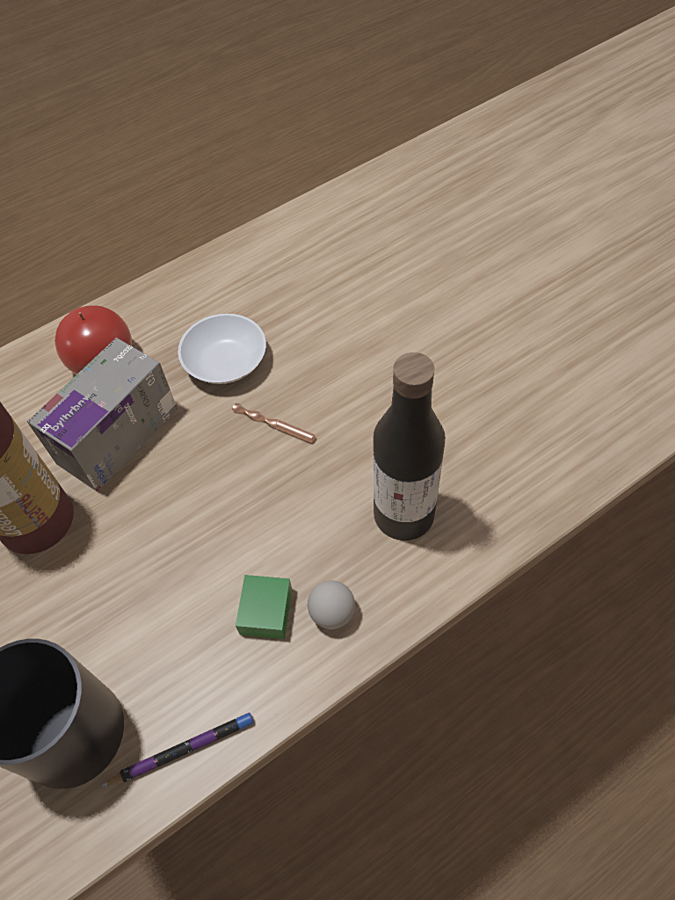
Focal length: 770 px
How far is the block @ 264,606 away from the box @ 105,413 (mm)? Roughly is fine. Number only.
241
Camera-to-box @ 105,413 range (mm)? Roughly is fine. Number only.
735
Depth estimate for the bowl @ 221,348, please. Measure in mm. Roughly is fine. Number only.
871
